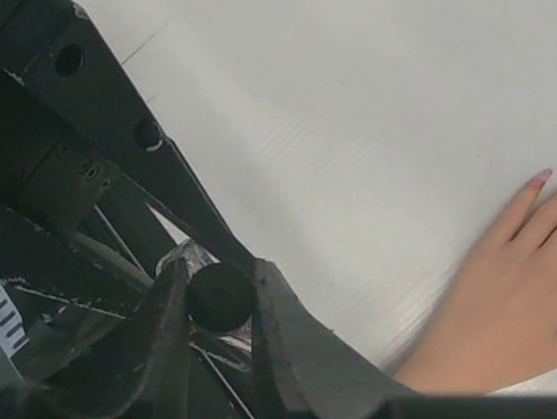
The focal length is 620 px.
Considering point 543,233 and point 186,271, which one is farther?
point 543,233

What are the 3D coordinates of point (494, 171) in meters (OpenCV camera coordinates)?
(0.150, -0.027, 0.446)

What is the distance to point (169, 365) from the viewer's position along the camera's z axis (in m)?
0.087

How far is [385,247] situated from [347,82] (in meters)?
0.126

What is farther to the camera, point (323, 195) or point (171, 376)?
point (323, 195)

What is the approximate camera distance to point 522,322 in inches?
15.71

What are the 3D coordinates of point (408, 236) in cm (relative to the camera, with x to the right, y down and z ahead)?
(9.1, 1.9, 44.9)

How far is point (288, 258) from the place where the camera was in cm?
46.1

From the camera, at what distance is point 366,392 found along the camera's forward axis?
0.244 feet

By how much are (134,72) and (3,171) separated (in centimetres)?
35.7

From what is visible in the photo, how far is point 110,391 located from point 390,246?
1.282 feet

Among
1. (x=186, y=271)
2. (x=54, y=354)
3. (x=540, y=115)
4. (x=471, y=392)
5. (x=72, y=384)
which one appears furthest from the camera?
(x=54, y=354)

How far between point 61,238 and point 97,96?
39 mm

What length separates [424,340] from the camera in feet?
1.372

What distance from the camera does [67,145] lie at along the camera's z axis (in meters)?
0.176

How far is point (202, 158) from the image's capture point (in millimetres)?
481

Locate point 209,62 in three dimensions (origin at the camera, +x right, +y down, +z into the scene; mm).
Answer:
(-55, -116, 489)

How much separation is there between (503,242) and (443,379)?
0.098 m

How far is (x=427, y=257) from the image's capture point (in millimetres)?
446

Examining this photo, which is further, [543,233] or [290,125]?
[290,125]

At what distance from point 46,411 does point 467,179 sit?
436 mm

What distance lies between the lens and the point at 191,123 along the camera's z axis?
0.485 m

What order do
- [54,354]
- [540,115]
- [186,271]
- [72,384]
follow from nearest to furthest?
[72,384] → [186,271] → [540,115] → [54,354]
